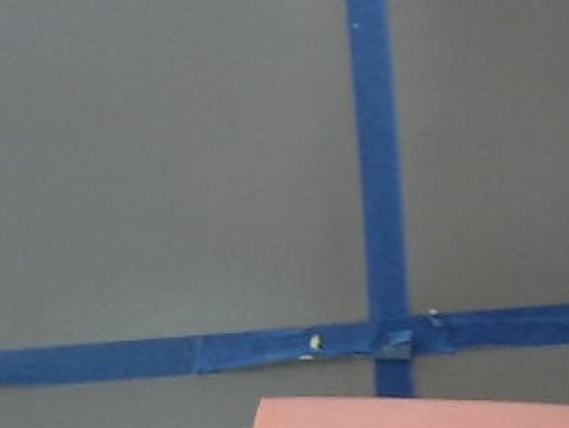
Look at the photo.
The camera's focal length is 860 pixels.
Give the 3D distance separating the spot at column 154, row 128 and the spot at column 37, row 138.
0.031 meters
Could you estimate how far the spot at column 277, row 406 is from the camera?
0.158 meters
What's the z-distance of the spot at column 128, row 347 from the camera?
0.225 meters
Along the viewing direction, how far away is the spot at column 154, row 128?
0.225 meters
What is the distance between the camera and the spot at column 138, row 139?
0.226 meters
